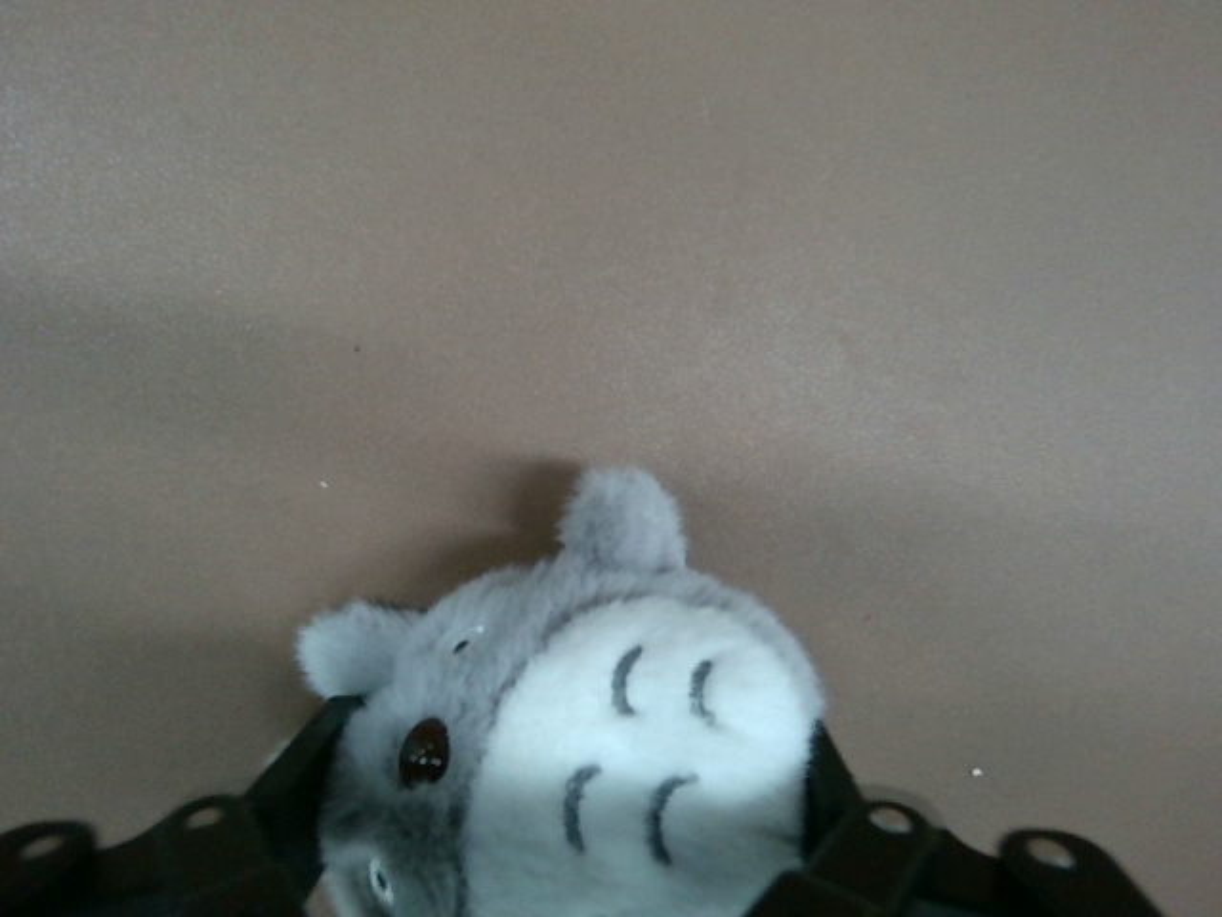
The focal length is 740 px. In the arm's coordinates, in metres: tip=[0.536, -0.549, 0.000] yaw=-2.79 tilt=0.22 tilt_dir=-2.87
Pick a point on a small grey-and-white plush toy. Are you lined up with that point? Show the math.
Small grey-and-white plush toy: at (579, 736)
Spot straight below the gripper: (570, 746)
Offset right in the image ~ -0.007 m
Offset up in the image ~ 0.026 m
Image right, in the arm's axes = (cos(yaw), sin(yaw)) = (cos(-2.79), sin(-2.79)) = (-0.939, -0.344)
Image up, in the arm's axes = (-sin(yaw), cos(yaw)) = (0.344, -0.939)
Move = offset right * image right + offset up * image up = -0.007 * (-0.939, -0.344) + 0.026 * (0.344, -0.939) = (0.016, -0.022) m
Goal = tip + move = (0.536, -0.549) + (0.016, -0.022) = (0.552, -0.571) m
Length of the move = sqrt(0.016**2 + (-0.022)**2) = 0.027 m
Lined up (within 0.02 m)? 0.027 >= 0.02, so no
